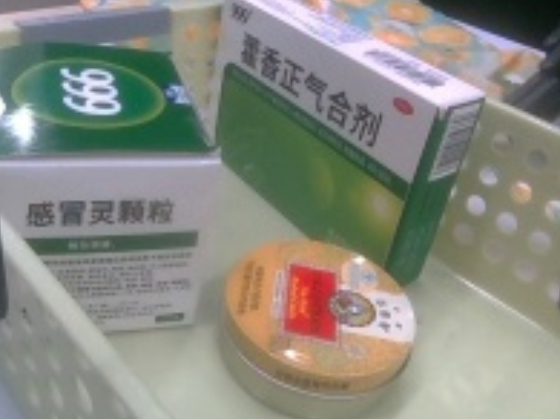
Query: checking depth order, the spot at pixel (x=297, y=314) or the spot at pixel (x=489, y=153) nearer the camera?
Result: the spot at pixel (x=297, y=314)
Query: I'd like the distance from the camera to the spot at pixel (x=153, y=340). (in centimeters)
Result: around 23.4 centimetres
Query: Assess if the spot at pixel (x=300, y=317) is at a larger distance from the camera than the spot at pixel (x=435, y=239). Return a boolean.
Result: false
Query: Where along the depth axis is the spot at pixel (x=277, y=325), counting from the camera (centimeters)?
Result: around 22.0 centimetres
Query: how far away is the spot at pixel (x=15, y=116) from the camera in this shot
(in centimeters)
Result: around 19.7 centimetres
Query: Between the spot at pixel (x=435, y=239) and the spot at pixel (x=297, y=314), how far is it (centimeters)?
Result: around 10.5 centimetres
